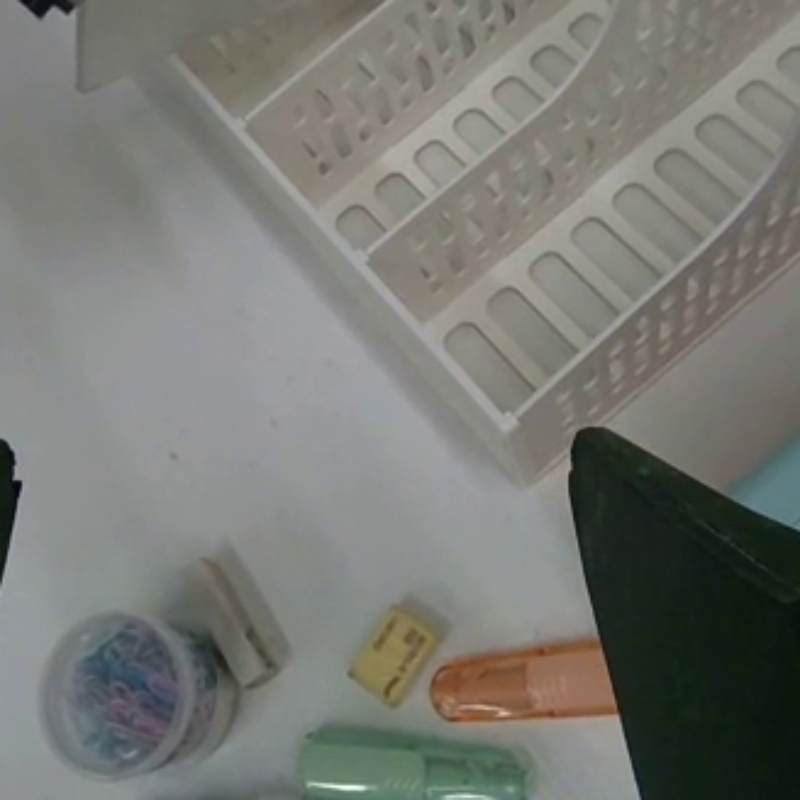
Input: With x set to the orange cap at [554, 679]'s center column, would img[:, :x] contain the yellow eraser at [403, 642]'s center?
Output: Yes.
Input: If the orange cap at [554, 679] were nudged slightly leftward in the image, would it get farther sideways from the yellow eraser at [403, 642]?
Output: No.
